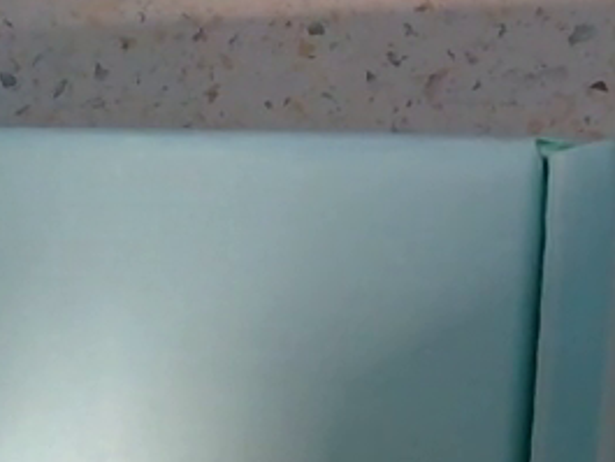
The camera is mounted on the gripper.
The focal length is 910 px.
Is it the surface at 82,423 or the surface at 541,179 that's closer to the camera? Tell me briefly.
the surface at 541,179
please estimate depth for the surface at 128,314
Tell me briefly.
That's 10.4 centimetres.
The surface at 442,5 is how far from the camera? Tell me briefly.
Roughly 13.8 centimetres.
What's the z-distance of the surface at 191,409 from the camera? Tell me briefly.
That's 10.0 centimetres.
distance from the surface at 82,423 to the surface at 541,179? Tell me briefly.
Around 5.9 centimetres, point to point.
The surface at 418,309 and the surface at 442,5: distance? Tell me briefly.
Straight line: 6.5 centimetres.
